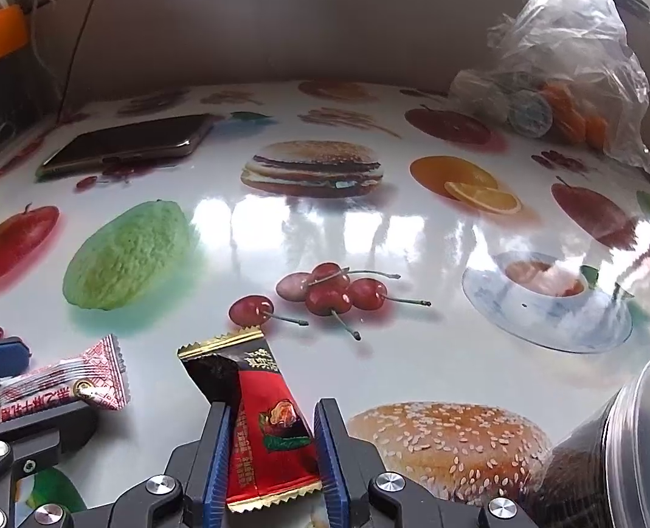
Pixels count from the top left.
Operator: What's the range from the camera to the spot at (60, 482)? Tell me briefly.
Robot: Depth: 93 mm.
Operator: What's the range from the camera to the spot at (377, 114)? Tell me briefly.
Robot: Depth: 320 mm.
Operator: What's the range from the camera to the spot at (312, 133)? Tell me briefly.
Robot: Depth: 285 mm.
Operator: What's the range from the camera to the spot at (165, 156)? Tell me briefly.
Robot: Depth: 265 mm.
Operator: What's the range from the camera to the spot at (138, 519)? Tell me briefly.
Robot: Depth: 55 mm.
